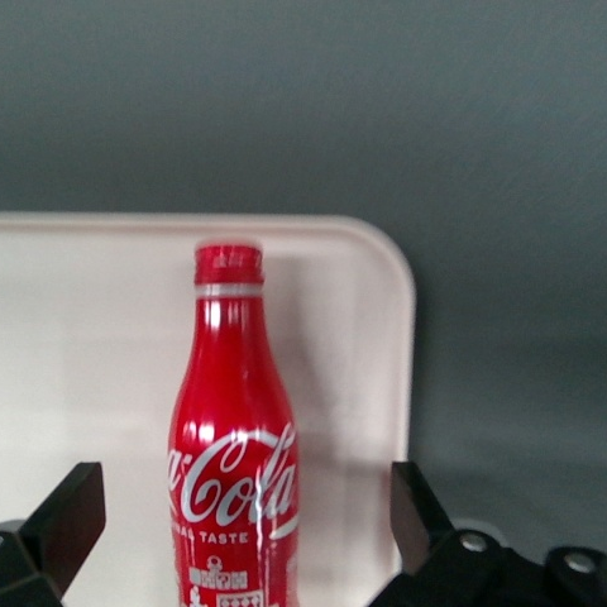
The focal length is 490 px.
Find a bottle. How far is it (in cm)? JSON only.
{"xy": [232, 436], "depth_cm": 17.9}
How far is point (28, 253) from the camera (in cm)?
25.2
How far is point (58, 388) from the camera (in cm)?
24.8
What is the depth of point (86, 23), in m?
0.250
